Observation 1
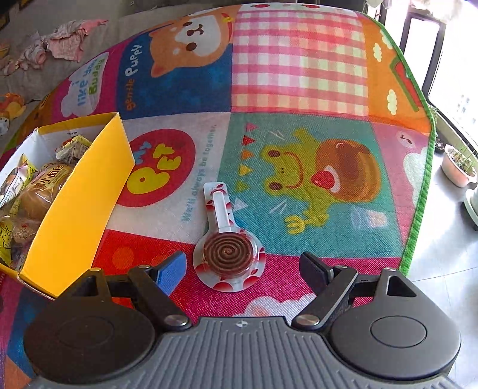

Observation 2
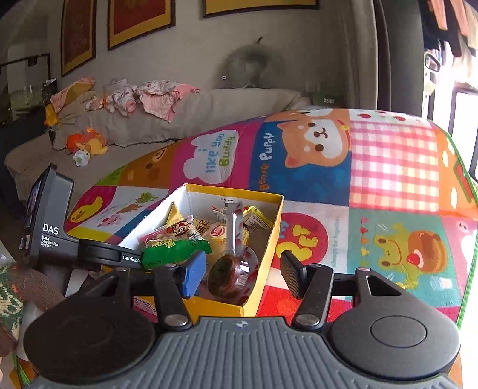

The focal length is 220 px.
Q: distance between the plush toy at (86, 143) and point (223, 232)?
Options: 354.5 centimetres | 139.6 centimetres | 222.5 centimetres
139.6 centimetres
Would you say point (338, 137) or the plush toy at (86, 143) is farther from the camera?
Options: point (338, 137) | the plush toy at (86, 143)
the plush toy at (86, 143)
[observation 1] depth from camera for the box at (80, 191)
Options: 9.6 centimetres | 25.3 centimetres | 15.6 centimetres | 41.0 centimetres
15.6 centimetres
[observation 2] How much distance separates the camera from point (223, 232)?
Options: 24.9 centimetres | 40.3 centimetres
24.9 centimetres
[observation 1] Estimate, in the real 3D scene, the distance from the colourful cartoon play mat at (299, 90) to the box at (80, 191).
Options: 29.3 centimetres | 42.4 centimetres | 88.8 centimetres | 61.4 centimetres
29.3 centimetres
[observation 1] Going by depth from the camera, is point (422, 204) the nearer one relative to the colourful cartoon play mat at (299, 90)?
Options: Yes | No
Yes
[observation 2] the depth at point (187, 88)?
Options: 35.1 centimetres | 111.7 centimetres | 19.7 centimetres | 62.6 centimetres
111.7 centimetres
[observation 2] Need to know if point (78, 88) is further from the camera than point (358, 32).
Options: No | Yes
Yes
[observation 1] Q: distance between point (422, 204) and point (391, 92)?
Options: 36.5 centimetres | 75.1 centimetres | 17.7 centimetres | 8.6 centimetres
17.7 centimetres
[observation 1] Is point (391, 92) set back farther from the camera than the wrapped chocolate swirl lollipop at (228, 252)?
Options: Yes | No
Yes
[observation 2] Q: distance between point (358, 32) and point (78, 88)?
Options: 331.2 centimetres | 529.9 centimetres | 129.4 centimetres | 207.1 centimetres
207.1 centimetres
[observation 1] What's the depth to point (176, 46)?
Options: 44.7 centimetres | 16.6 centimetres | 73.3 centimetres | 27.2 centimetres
27.2 centimetres
